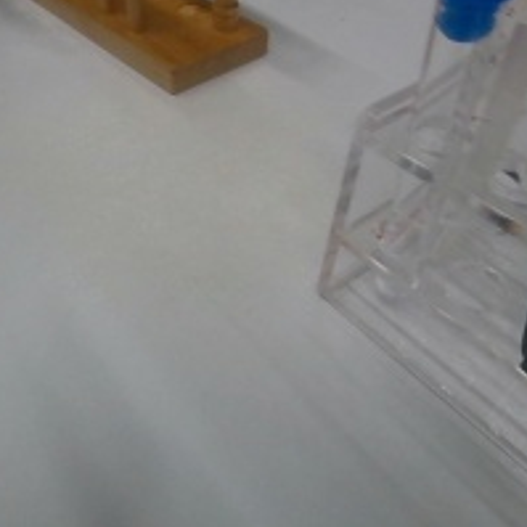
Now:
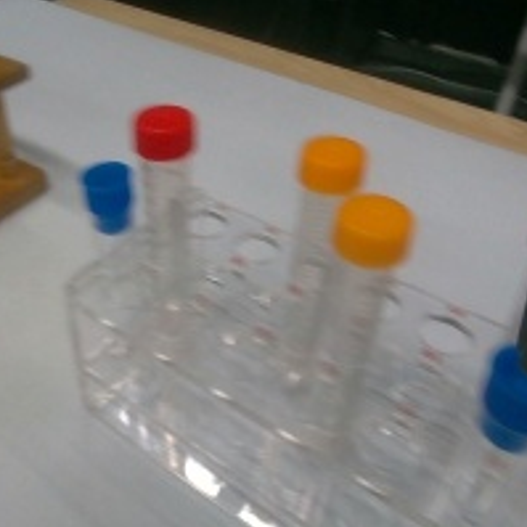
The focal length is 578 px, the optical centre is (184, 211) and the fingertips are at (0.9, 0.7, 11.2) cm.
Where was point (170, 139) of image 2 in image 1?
out of view
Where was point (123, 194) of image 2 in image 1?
out of view
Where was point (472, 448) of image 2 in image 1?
out of view
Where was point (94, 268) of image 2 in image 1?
[405, 97]
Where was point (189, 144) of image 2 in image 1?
out of view
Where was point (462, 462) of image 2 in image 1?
out of view
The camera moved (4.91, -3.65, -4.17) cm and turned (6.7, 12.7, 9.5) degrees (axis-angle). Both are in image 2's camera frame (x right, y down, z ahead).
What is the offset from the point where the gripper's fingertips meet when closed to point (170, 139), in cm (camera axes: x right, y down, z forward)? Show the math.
In image 1: out of view, so can't triangulate
Depth by eye ≈ 17.9 cm
Right of the camera = (x − centre x) × depth ÷ focal length = (170 − 184) × 17.9 ÷ 578 = -0.4 cm
Down from the camera = (y − centre y) × depth ÷ focal length = (139 − 211) × 17.9 ÷ 578 = -2.2 cm
From the fingertips = (right, down, depth) − fingertips = (-0.4, -2.2, 17.9) − (0.9, 0.7, 11.2) = (-1.3, -2.9, 6.7) cm
Would the fingertips close on that exact spot? no
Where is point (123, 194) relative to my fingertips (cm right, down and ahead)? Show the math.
In image 1: out of view, so can't triangulate
Depth by eye ≈ 17.3 cm
Right of the camera = (x − centre x) × depth ÷ focal length = (123 − 184) × 17.3 ÷ 578 = -1.8 cm
Down from the camera = (y − centre y) × depth ÷ focal length = (194 − 211) × 17.3 ÷ 578 = -0.5 cm
From the fingertips = (right, down, depth) − fingertips = (-1.8, -0.5, 17.3) − (0.9, 0.7, 11.2) = (-2.7, -1.2, 6.1) cm
Would the fingertips close on that exact spot? no
